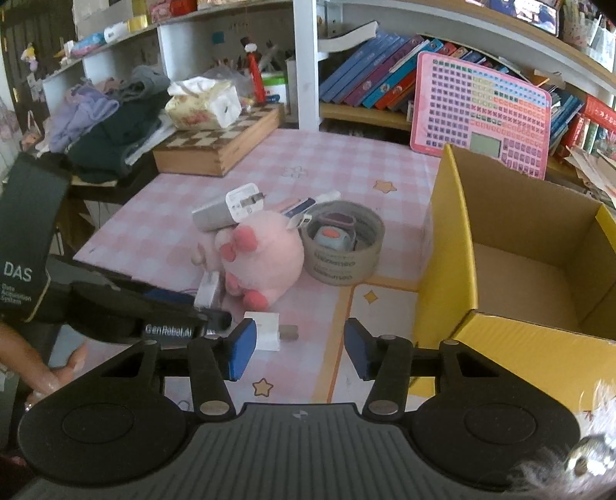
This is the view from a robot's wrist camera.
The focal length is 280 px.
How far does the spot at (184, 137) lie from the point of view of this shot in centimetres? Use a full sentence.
The spot at (184, 137) lies at roughly 46.4 centimeters from the camera.
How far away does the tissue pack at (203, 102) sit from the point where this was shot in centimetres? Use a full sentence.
Along the camera's viewing axis, the tissue pack at (203, 102) is 42.3 centimeters out.
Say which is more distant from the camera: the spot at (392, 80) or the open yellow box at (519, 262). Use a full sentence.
Comparing how far the spot at (392, 80) and the open yellow box at (519, 262) are from the camera, the farther is the spot at (392, 80).
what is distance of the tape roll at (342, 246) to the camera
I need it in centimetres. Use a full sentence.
Judging by eye, the tape roll at (342, 246) is 26.9 centimeters from the camera.
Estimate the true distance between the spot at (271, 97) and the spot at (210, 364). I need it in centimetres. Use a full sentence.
The vector from the spot at (271, 97) to the spot at (210, 364) has a length of 65.8 centimeters.
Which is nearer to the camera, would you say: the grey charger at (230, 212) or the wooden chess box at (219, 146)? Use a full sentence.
Between the grey charger at (230, 212) and the wooden chess box at (219, 146), the one closer to the camera is the grey charger.
